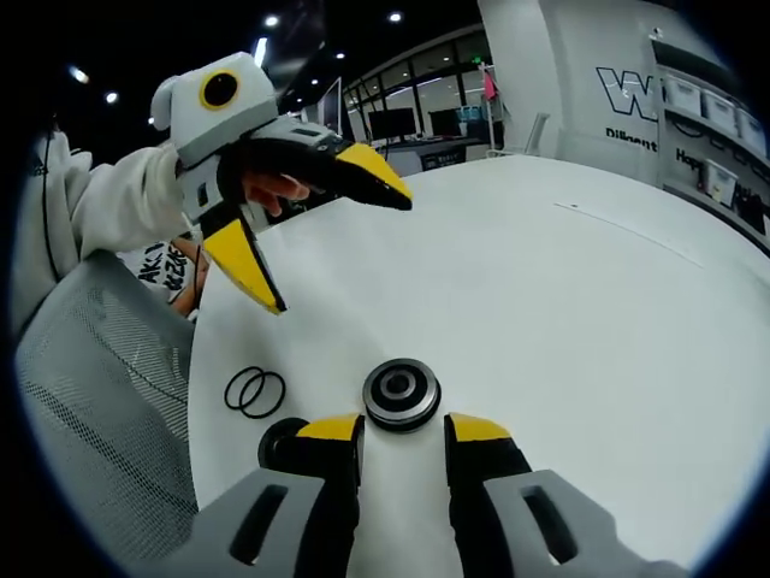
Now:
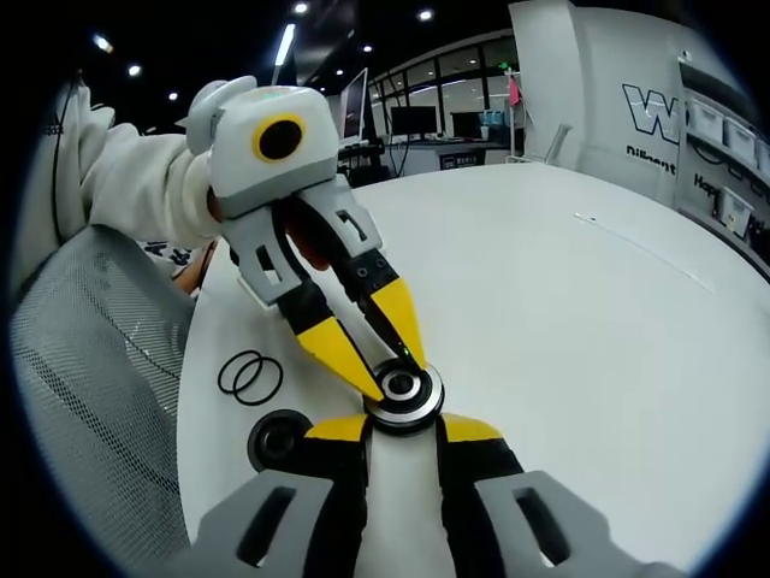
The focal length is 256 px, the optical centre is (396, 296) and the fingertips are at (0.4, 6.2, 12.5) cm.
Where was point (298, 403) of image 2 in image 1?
[302, 412]
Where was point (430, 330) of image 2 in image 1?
[425, 331]
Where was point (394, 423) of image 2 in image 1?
[392, 421]
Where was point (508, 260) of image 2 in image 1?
[492, 255]
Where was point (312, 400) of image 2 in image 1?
[314, 407]
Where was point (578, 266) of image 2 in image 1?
[562, 255]
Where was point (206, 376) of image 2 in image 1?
[212, 394]
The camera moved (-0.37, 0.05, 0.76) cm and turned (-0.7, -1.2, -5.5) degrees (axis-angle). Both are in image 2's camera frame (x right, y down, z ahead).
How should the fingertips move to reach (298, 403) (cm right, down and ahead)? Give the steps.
Same point in image 1: (302, 412)
Lens distortion: too large to triangulate
Estimated depth ≈ 14.1 cm
Right of the camera ≈ -6.1 cm
Down from the camera ≈ 6.7 cm
From the fingertips = (right, down, depth) - fingertips = (-6.1, 6.7, 14.1) - (0.4, 6.2, 12.5) = (-6.5, 0.5, 1.6) cm
Between the fingers? no
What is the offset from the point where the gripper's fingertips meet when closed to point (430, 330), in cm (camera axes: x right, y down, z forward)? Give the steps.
Same point in image 1: (425, 331)
Lens distortion: small
With the camera's turn undone = (425, 331) rotated by (0.7, 1.2, 5.5) degrees = (427, 331)
Parallax in x = 427 - 430 = -3 px, too small to triangulate
Estimated depth ≈ 18.0 cm
Right of the camera = (x - centre x) · depth / focal length = (430 - 396) · 18.0 / 256 = 2.4 cm
Down from the camera = (y - centre y) · depth / focal length = (330 - 296) · 18.0 / 256 = 2.4 cm
From the fingertips = (right, down, depth) - fingertips = (2.4, 2.4, 18.0) - (0.4, 6.2, 12.5) = (2.0, -3.8, 5.5) cm
Between the fingers? no
